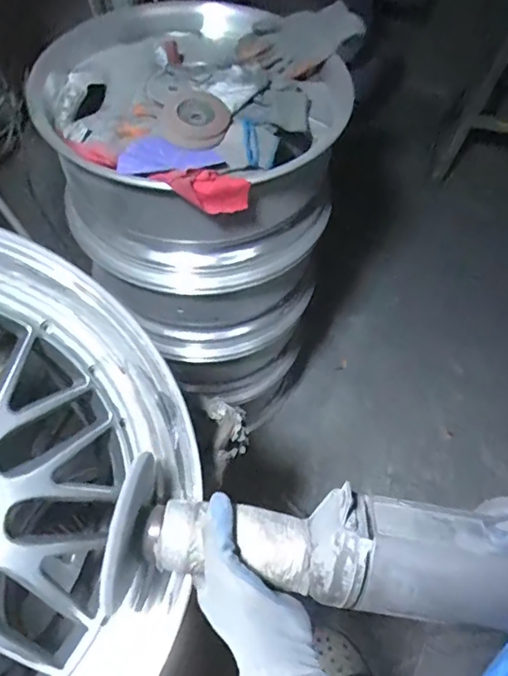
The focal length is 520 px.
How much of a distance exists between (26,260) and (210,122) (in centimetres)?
37.9

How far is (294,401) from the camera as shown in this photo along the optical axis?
1.404m

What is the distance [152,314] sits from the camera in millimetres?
973

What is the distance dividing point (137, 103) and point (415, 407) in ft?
3.508

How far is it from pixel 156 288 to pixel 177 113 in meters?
0.287

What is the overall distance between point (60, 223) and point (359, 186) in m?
1.146

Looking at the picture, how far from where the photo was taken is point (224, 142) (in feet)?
2.354

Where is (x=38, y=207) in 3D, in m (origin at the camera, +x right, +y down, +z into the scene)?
(-0.421, -0.255, 1.012)

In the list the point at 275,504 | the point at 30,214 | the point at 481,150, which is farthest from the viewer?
the point at 481,150

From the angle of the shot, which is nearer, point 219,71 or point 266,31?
point 219,71

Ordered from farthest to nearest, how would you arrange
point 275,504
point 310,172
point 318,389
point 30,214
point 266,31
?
point 318,389
point 275,504
point 30,214
point 266,31
point 310,172

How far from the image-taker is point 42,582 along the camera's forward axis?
473mm

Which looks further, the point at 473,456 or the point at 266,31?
the point at 473,456

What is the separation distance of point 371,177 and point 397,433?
0.942 m

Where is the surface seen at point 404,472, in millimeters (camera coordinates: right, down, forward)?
(395, 353, 1345)

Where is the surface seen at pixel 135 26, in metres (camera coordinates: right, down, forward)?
(-0.202, -0.531, 0.881)

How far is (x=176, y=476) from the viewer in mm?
550

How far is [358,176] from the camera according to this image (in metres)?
1.825

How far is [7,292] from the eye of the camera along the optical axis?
20.23 inches

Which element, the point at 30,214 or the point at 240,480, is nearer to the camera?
the point at 30,214

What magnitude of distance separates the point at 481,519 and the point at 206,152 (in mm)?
560

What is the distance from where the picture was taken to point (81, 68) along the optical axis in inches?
33.76

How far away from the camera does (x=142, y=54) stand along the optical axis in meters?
0.881
